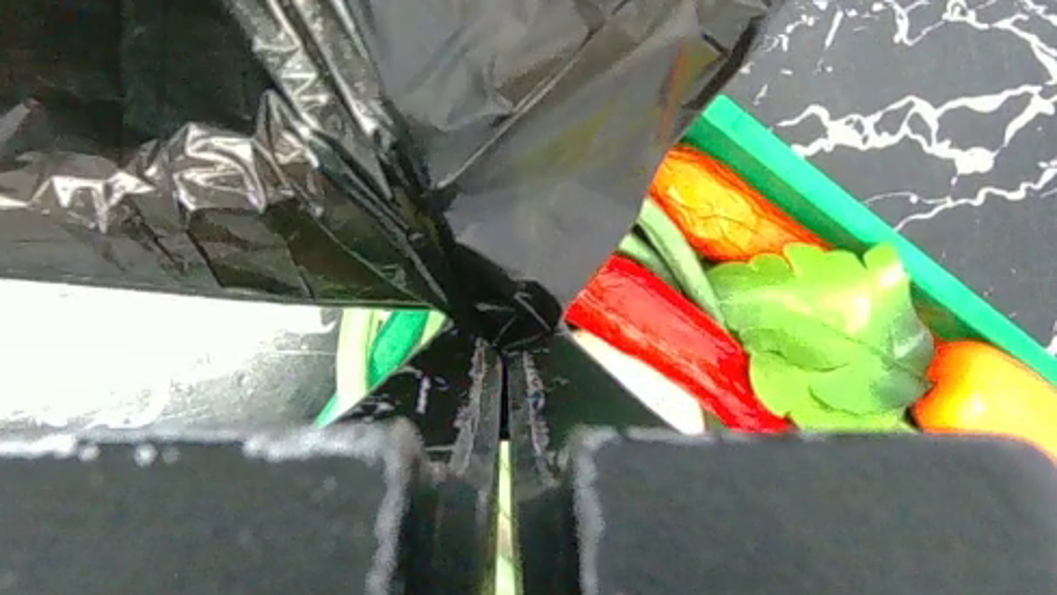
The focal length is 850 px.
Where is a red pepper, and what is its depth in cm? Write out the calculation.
Position in the image: (630, 308)
Endpoints: (672, 379), (710, 321)
Size in pixels = √((710 - 672)² + (379 - 321)²) = 69 px
Actual size ≈ 2.6 cm
Distance from the camera = focal length · actual size / size in pixels = 850 · 2.6 / 69 = 32.0 cm
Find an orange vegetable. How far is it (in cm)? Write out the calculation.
Position in the image: (727, 221)
Endpoints: (705, 254), (754, 191)
Size in pixels = √((754 - 705)² + (254 - 191)²) = 80 px
Actual size ≈ 3.1 cm
Distance from the camera = focal length · actual size / size in pixels = 850 · 3.1 / 80 = 32.9 cm
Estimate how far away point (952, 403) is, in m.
0.321
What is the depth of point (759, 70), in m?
0.381
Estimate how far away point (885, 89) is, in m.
0.395
